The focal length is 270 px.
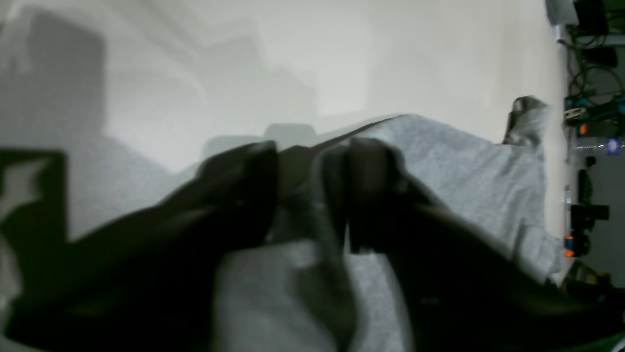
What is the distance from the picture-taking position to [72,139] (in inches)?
3.03

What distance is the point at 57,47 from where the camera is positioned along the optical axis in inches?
2.89

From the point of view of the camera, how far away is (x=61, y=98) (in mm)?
75

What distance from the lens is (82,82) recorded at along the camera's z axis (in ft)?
0.25

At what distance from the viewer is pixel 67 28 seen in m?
0.07

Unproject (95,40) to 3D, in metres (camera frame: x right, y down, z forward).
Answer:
(-0.067, -0.042, 0.078)

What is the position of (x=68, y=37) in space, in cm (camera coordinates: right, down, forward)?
(-7.1, -4.0, 7.5)

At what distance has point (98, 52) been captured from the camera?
79mm

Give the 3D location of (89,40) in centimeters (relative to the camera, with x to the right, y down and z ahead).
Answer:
(-6.8, -4.1, 7.8)

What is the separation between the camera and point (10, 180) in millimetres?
69

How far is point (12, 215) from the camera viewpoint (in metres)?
0.07

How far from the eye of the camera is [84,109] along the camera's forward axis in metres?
0.08
